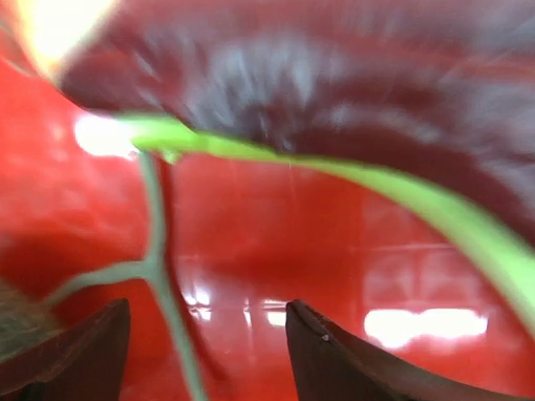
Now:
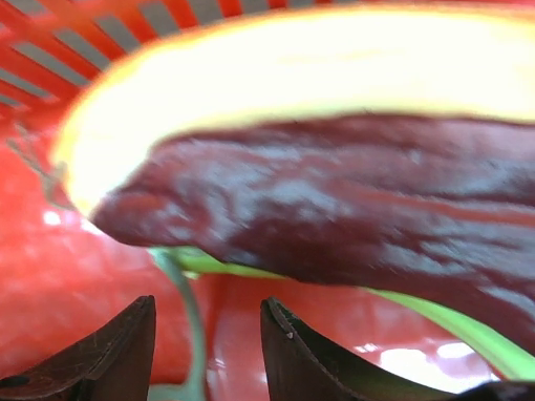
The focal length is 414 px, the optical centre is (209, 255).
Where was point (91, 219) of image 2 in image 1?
[56, 81]
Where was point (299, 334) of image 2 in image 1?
on the gripper
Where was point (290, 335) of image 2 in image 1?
on the gripper
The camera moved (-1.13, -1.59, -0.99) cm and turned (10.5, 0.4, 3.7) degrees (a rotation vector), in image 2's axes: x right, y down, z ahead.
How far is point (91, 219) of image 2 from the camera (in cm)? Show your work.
In image 1: (56, 81)
Lens distortion: small
With the camera's turn undone = (56, 81) rotated by (-10.5, -0.4, -3.7) degrees = (53, 174)
Parallax in y = 174 - 219 = -45 px
Pixels from centre = 174 - 255 = -81 px
Depth = (focal length * move down - pixels from centre * move ahead) / parallax = (414 * (-1.59) - (-81) * (-0.99)) / (-45) = (-658.26 - 80.19) / (-45) = -738.45 / (-45) = 16.4 cm
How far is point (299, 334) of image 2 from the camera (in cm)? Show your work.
In image 1: it moves with the camera, so can't triangulate
Depth ~ 10.5 cm
